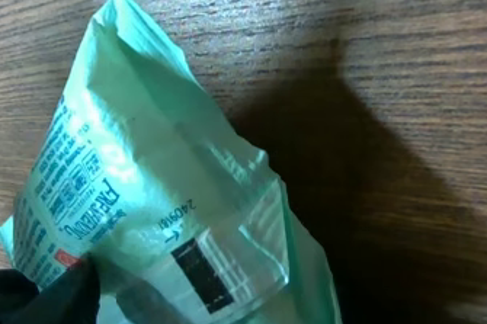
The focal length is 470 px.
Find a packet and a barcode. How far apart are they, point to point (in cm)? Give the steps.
Packet: at (153, 195), depth ~ 7.2 cm
Barcode: at (207, 285), depth ~ 6.9 cm
Gap across the image ~ 1.5 cm
Depth gap = 7.2 - 6.9 = 0.3 cm
Straight-line distance = sqrt(gap across the image**2 + depth gap**2) = sqrt(1.5**2 + 0.3**2) = 1.5 cm
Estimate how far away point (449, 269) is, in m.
0.08
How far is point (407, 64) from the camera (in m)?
0.08
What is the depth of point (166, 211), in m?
0.07
